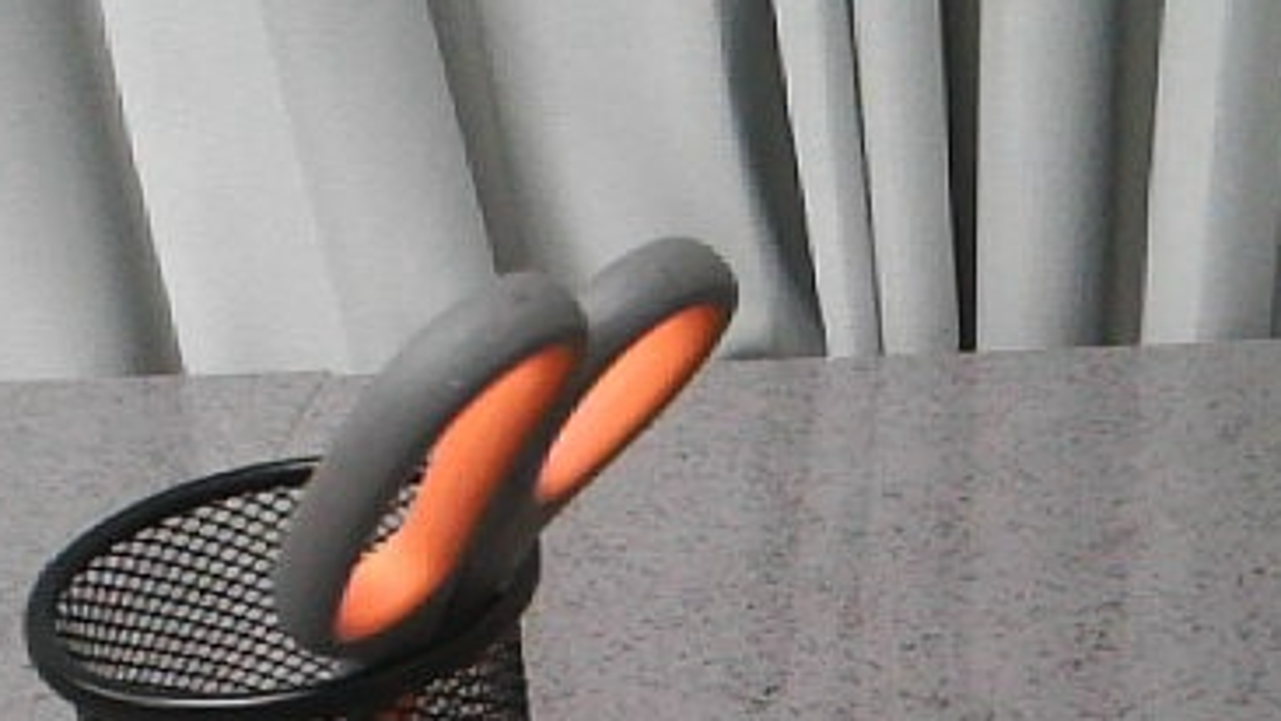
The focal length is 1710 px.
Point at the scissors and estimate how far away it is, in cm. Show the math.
Position in the image: (519, 393)
Opposite edges: (299, 637), (656, 242)
Apparent span = √((656 − 299)² + (637 − 242)²) = 532 px
True span ≈ 7.5 cm
Depth = focal length × true span / apparent span = 1710 × 7.5 / 532 = 24.1 cm
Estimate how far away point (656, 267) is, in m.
0.24
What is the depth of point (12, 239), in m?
0.64
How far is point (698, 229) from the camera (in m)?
0.65
